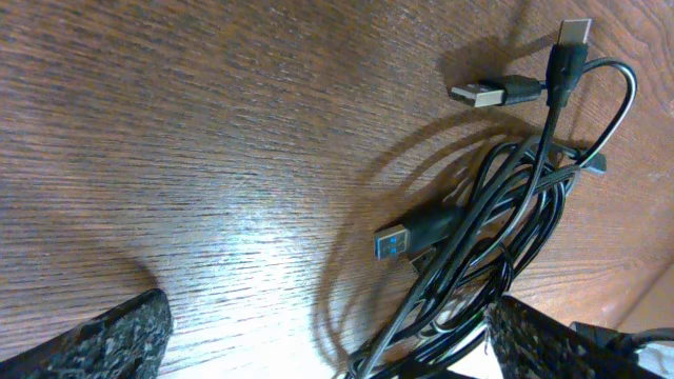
Point 513,187 lies at roughly 160 millimetres from the camera.
Point 84,207 and point 478,204 sit about 137 millimetres from each other.
The Euclidean distance from point 74,148 to point 401,143 measures 93 millimetres.
